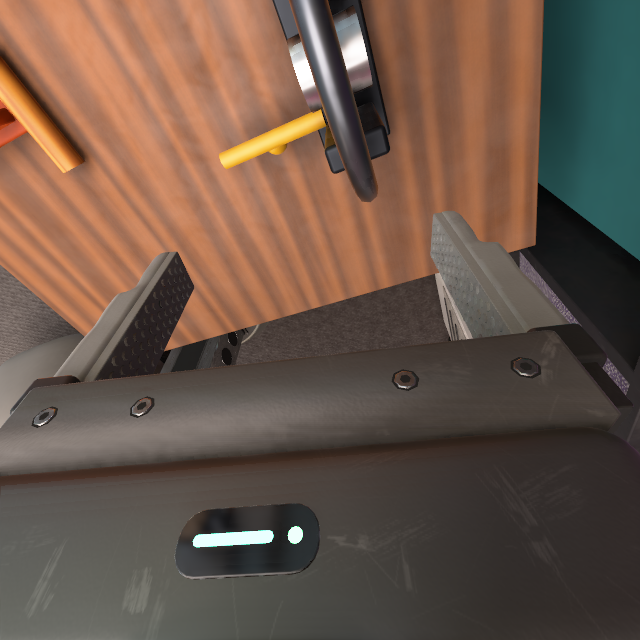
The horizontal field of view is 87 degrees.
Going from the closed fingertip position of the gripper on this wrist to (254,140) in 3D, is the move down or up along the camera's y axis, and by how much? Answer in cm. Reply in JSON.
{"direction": "up", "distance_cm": 14.2}

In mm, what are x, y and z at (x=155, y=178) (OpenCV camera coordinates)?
(-191, -165, 390)

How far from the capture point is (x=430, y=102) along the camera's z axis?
1.096ft

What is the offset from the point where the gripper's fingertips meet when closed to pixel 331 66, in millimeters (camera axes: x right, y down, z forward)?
(12, -85, 2)

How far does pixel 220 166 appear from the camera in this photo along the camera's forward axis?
380 millimetres

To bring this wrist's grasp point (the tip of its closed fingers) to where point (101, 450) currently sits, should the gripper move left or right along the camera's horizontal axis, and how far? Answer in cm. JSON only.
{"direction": "left", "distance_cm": 3.2}

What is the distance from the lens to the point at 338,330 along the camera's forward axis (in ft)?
5.38

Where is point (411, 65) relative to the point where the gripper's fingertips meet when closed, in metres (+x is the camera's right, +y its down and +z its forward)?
(0.093, -0.209, 0.165)

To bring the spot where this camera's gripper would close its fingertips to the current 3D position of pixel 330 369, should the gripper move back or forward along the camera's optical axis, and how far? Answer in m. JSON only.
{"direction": "back", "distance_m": 0.085}

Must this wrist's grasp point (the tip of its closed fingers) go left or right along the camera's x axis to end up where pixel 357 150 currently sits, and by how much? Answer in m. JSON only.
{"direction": "right", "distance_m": 0.027}

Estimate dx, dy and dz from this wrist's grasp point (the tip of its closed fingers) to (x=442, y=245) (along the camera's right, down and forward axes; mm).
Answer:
(54, 2, -21)

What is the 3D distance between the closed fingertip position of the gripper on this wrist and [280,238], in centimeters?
30.1

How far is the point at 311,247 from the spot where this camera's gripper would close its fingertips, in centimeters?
30.2

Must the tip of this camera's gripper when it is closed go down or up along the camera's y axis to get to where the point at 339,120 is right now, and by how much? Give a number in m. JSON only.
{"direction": "up", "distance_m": 0.069}

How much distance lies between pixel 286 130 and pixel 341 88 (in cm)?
17.4

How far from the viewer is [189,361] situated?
1097mm

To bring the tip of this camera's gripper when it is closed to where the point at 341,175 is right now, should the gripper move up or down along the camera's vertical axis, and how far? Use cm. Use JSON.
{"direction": "up", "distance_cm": 13.5}

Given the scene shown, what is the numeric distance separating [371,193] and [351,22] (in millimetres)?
97

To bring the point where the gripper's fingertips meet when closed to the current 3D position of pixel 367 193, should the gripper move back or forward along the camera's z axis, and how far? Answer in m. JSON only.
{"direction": "forward", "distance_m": 0.068}

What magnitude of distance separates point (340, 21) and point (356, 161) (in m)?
0.09
